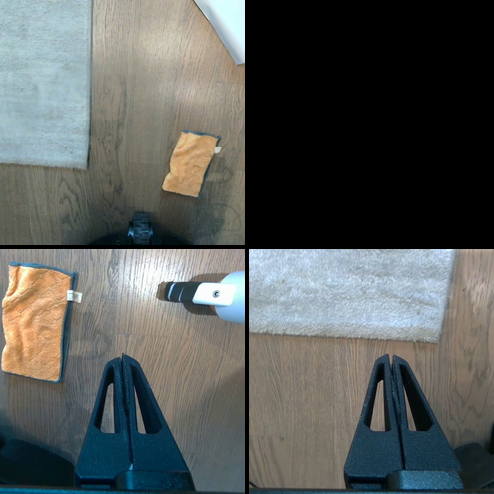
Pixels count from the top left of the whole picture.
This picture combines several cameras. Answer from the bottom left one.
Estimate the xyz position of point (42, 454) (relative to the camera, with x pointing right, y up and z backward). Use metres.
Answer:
(-0.192, -0.197, -0.510)

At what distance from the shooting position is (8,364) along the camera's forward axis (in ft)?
1.53

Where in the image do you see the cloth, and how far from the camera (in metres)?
(35, 320), 0.440 metres

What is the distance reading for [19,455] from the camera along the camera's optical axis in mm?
467

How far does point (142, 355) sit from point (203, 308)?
0.16 m

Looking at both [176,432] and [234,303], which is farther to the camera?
[176,432]

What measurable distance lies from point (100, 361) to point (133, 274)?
19.0cm

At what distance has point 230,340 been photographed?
0.50 metres

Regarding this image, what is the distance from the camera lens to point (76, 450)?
57.0 centimetres

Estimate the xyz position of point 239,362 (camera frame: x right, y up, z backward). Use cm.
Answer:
(26.5, 2.2, -52.3)

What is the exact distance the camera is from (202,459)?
2.024 ft

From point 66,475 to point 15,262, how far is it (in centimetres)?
46.6

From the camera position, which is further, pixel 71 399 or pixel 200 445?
pixel 200 445

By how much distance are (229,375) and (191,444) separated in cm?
20.4

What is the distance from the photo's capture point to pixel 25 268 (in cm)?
40.1

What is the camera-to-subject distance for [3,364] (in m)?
0.47

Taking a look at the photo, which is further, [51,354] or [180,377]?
[180,377]

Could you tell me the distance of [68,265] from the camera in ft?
1.37
